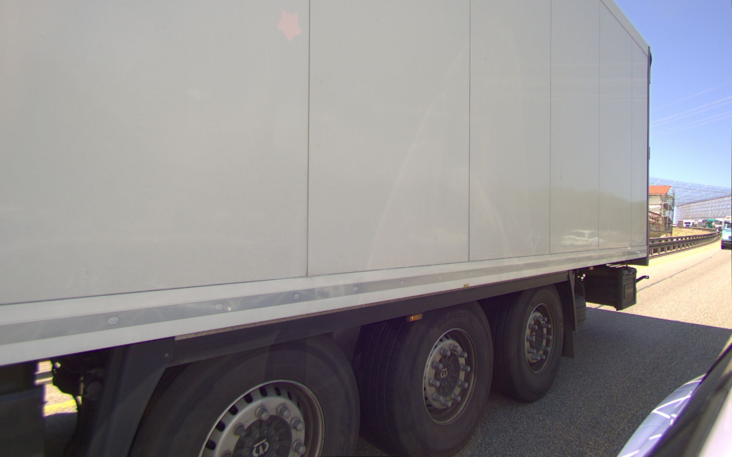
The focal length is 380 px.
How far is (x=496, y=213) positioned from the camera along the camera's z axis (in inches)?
105

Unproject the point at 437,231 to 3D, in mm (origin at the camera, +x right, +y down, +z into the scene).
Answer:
(417, 40, 2057)

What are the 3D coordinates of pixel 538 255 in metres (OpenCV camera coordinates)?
(1.42, 0.24, 3.02)

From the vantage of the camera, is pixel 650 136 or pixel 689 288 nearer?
pixel 650 136

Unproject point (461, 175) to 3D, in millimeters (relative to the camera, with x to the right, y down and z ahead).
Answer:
(591, -273, 2221)

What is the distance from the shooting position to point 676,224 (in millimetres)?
68343

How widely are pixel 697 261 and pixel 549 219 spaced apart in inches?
762

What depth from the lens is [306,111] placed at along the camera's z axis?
132cm

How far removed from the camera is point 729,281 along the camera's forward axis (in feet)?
34.5

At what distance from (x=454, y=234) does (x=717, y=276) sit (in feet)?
47.0

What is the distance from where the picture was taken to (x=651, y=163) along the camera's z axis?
17.4ft

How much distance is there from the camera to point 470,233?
7.94ft

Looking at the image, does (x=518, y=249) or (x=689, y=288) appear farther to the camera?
(x=689, y=288)

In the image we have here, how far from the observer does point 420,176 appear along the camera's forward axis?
6.02 ft

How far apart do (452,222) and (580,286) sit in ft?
15.4

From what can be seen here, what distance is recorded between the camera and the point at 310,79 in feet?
4.49

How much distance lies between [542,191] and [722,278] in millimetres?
12483

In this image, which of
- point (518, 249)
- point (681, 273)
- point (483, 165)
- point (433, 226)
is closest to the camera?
point (433, 226)

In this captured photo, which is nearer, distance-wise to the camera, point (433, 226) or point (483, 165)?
point (433, 226)

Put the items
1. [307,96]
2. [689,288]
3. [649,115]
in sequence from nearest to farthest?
[307,96] → [649,115] → [689,288]

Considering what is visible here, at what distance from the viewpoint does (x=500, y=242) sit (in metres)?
2.68

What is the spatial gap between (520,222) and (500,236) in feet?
1.10

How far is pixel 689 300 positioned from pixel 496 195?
780cm
